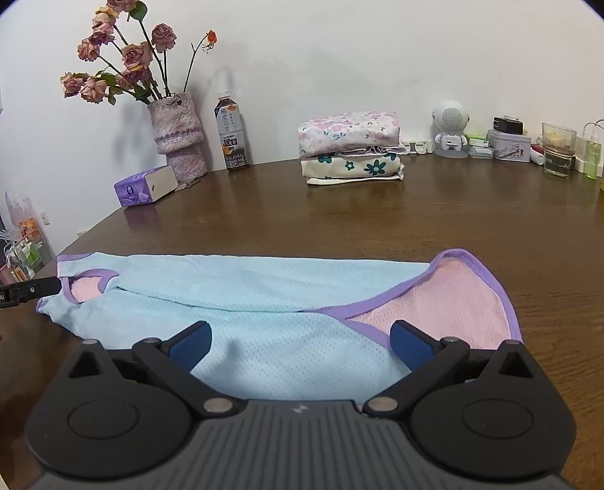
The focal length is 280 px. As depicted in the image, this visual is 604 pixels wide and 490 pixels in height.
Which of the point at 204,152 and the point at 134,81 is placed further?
the point at 204,152

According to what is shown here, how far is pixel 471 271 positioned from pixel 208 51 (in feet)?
2.581

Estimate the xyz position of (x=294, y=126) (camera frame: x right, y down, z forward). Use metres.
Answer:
(-0.018, -0.326, 0.664)

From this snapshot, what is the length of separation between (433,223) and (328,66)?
500 mm

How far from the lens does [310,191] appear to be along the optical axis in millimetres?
451

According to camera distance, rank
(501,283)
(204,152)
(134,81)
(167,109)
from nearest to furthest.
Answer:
1. (501,283)
2. (134,81)
3. (167,109)
4. (204,152)

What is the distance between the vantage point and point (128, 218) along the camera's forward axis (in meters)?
0.536

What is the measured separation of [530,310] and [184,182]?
0.734m

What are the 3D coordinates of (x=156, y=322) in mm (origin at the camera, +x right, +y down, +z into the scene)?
(-123, 57, 213)

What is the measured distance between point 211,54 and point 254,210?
531 mm

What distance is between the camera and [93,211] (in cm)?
100.4

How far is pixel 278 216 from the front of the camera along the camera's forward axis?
15.13 inches

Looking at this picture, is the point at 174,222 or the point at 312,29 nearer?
the point at 174,222

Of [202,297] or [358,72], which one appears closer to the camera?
[202,297]

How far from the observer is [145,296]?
9.50 inches

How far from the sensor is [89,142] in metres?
0.819

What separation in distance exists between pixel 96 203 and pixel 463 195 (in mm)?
1288

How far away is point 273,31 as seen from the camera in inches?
21.03

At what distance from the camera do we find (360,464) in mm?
37

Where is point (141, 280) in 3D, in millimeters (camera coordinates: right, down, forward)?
(-170, 28, 264)

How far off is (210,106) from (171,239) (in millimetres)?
491

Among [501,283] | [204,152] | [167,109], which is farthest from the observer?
[204,152]

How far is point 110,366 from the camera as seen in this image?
0.062 meters
